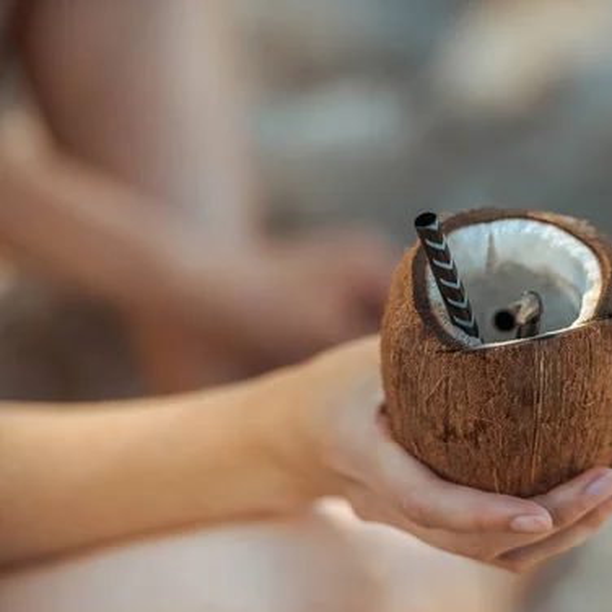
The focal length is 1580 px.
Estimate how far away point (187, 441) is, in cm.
81.3
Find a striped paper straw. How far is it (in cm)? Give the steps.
Location: (446, 274)
Endpoints: (422, 215), (479, 340)
Size in pixels = √((479 − 422)² + (340 − 215)²) = 137 px
True size ≈ 5.8 cm
Depth = focal length × true size / size in pixels = 1580 × 5.8 / 137 = 66.9 cm
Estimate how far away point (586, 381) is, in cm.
66.7
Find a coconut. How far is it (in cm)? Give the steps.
Location: (521, 378)
Endpoints: (472, 485), (560, 215)
Size in pixels = √((560 − 472)² + (485 − 215)²) = 284 px
True size ≈ 12.2 cm
Depth = focal length × true size / size in pixels = 1580 × 12.2 / 284 = 67.9 cm
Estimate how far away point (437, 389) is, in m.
0.671
